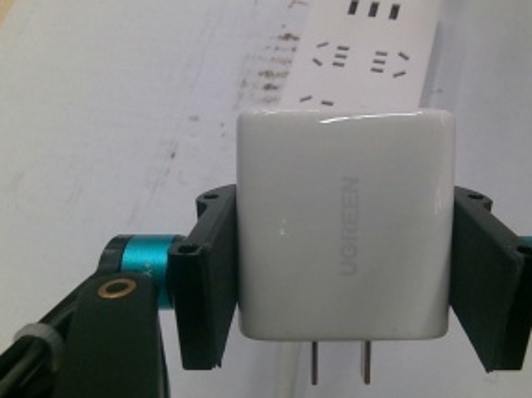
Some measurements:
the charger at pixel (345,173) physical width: 0.050 metres
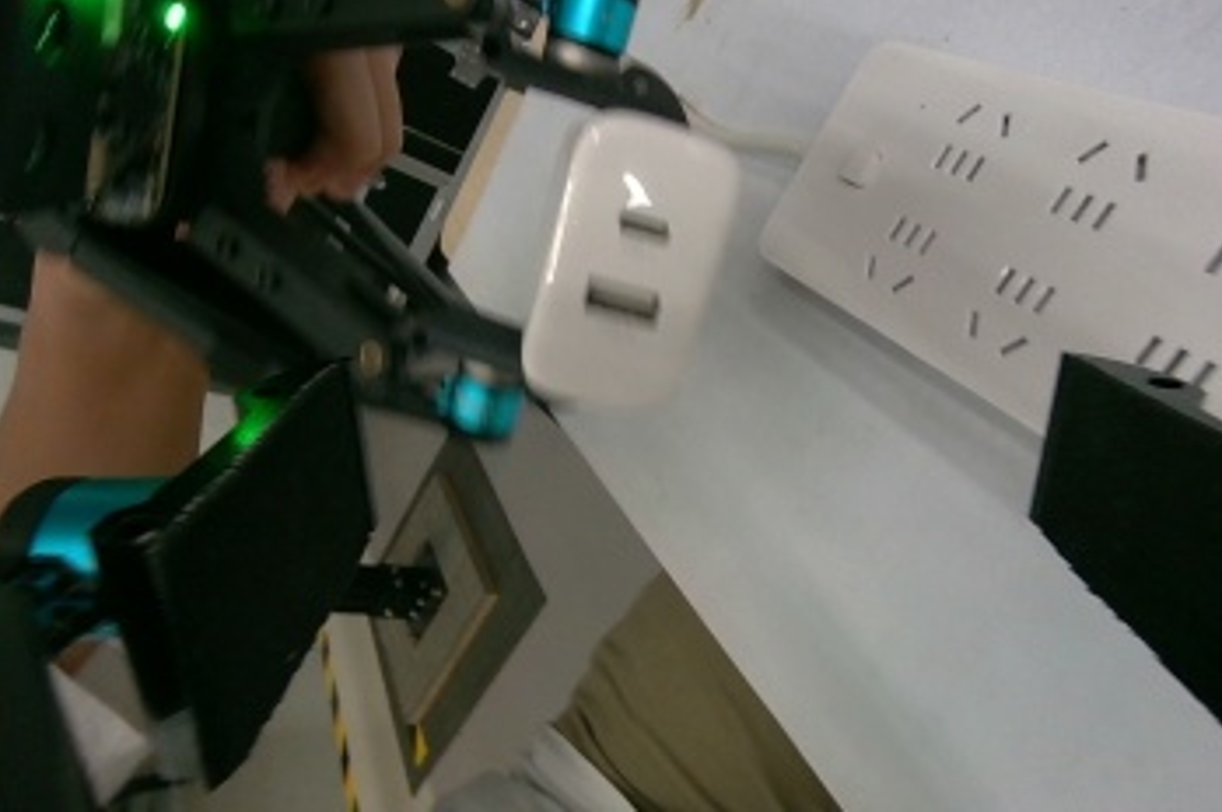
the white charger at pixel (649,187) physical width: 0.030 metres
